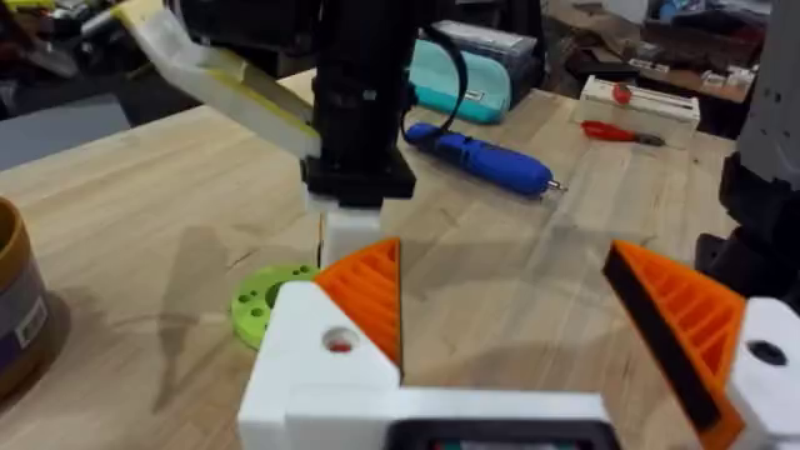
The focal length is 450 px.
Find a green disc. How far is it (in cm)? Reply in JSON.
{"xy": [256, 294], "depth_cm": 36.4}
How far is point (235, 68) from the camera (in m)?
0.257
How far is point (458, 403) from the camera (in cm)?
10.0
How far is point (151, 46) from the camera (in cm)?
23.8
